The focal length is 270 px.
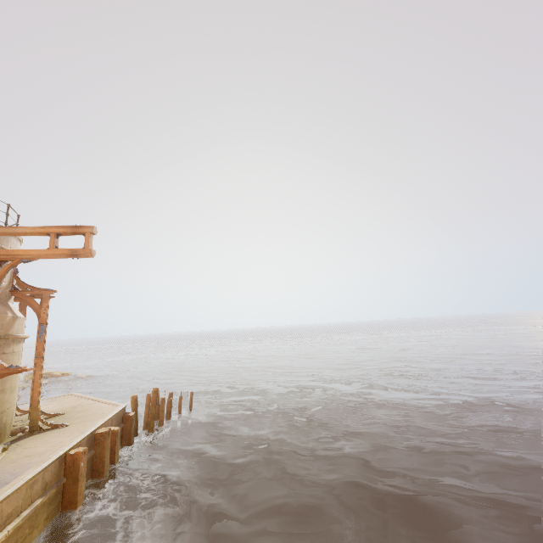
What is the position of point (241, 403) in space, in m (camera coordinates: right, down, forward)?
(-2.25, 9.87, 20.31)

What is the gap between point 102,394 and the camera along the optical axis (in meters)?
26.6

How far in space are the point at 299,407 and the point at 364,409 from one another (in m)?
4.23

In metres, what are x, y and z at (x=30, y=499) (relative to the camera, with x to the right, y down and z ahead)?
(-5.67, 5.37, 6.39)

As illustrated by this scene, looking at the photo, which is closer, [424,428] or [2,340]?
[2,340]

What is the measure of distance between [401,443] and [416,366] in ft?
71.9

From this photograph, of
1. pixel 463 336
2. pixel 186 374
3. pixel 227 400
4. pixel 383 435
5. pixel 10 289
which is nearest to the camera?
pixel 10 289

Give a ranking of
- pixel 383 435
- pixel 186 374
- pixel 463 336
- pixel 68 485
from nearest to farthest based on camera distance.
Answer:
pixel 68 485 → pixel 383 435 → pixel 186 374 → pixel 463 336

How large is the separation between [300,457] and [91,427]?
8.21m

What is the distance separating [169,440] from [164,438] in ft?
1.53

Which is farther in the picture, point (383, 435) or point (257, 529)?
point (383, 435)

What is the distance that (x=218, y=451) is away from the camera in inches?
495

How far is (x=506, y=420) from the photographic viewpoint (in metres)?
14.1

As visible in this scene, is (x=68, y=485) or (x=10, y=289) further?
(x=10, y=289)

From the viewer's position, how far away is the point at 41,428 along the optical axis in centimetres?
960

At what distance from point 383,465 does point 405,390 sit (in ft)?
40.1

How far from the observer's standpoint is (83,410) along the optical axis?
39.2 feet

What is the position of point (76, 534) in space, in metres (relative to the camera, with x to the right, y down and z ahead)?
(-5.33, 7.18, 7.43)

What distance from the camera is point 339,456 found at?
37.7 ft

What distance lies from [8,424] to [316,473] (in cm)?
1087

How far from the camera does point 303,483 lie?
382 inches

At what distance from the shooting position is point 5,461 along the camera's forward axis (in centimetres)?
733

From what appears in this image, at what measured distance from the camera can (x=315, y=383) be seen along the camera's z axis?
25.6m
